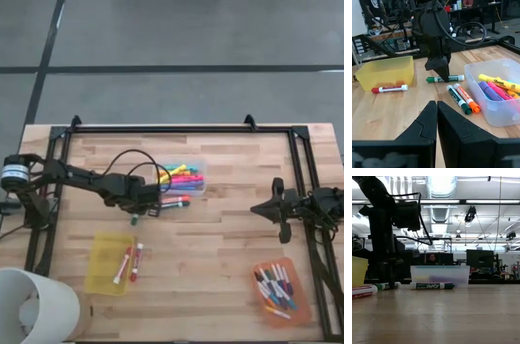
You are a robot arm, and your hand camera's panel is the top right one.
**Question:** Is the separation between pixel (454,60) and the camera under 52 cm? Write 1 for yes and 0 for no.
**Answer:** 0

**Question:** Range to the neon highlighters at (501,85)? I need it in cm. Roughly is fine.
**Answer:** 37

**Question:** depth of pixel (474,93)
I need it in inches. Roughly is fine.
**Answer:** 14

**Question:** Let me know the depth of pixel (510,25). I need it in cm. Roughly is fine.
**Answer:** 475

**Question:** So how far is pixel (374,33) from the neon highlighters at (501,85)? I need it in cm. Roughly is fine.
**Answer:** 168

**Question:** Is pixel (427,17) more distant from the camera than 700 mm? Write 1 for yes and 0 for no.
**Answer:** 0

